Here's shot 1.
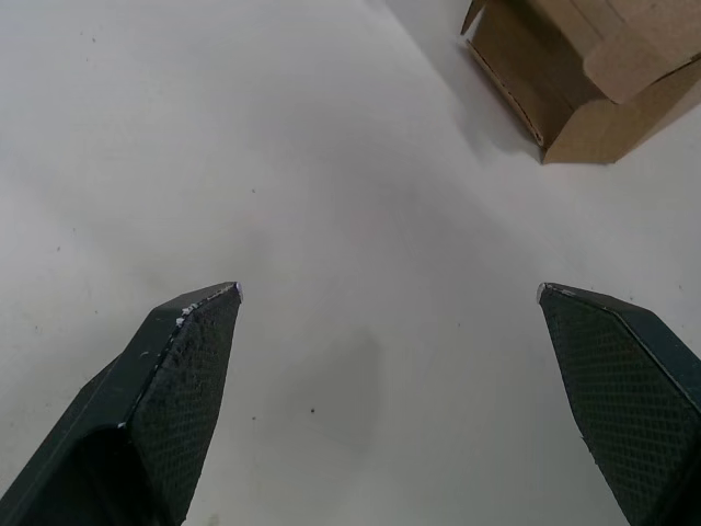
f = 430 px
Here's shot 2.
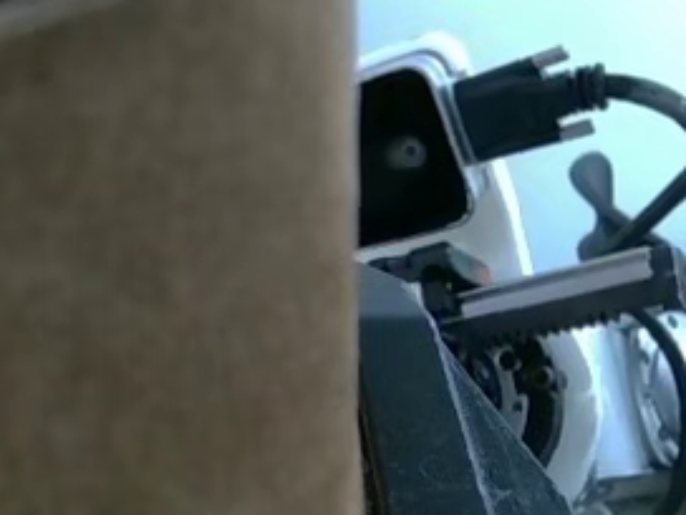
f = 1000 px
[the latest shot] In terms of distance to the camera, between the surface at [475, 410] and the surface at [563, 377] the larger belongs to the surface at [563, 377].
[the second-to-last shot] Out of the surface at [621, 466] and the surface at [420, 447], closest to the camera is the surface at [621, 466].
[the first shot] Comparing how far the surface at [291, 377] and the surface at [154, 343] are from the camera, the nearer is the surface at [154, 343].
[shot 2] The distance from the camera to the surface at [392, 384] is 0.07 m.
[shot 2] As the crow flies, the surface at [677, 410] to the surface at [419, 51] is 0.15 m.
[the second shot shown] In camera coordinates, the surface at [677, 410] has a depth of 0.32 m.
